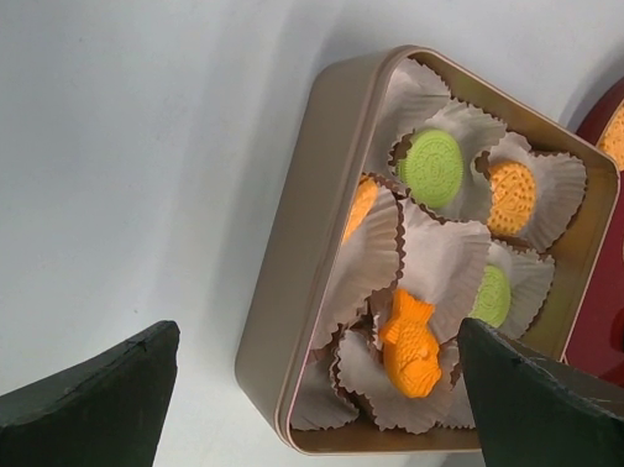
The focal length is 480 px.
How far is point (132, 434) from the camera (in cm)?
11.5
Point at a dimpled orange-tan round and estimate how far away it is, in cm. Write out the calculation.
Position in the image: (512, 182)
Edges: (511, 235), (513, 162)
Span in the image = √((513 - 511)² + (235 - 162)²) = 73 px
Physical span ≈ 4.6 cm
Distance from the camera = focal length · physical span / span in the image = 480 · 4.6 / 73 = 30.2 cm
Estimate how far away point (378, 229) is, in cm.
25.6
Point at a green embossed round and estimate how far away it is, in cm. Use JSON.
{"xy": [430, 169], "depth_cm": 26.9}
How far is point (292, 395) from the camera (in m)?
0.20
